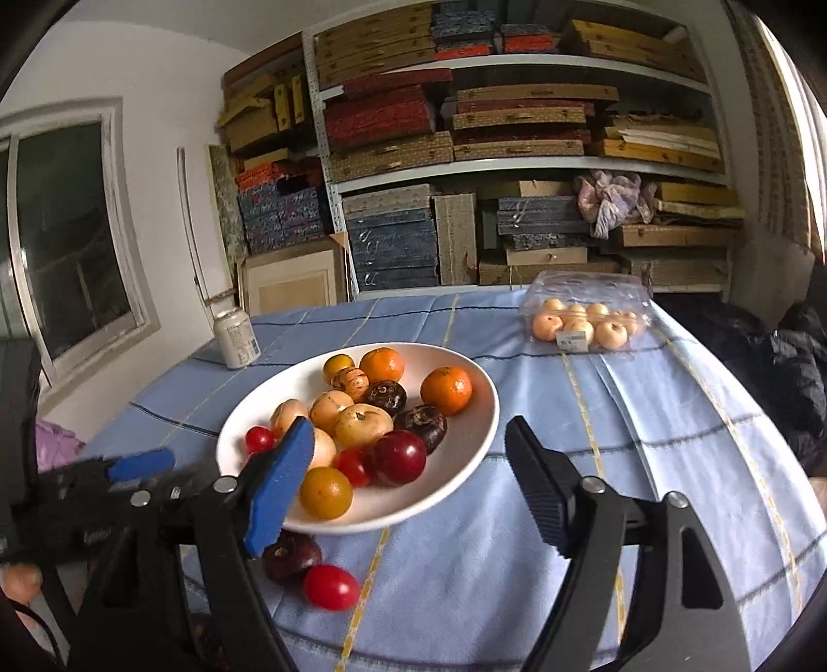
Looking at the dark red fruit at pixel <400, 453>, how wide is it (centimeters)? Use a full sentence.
For the dark red fruit at pixel <400, 453>, the width is 3.9cm.

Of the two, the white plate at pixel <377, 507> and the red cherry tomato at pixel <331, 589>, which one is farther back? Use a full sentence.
Between the white plate at pixel <377, 507> and the red cherry tomato at pixel <331, 589>, the one lying at greater depth is the white plate.

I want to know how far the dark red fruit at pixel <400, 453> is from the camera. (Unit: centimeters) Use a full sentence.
From the viewpoint of this photo, the dark red fruit at pixel <400, 453> is 20.3cm away.

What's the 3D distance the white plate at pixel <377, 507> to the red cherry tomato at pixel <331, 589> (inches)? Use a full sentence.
Between the white plate at pixel <377, 507> and the red cherry tomato at pixel <331, 589>, the distance is 3.0in.

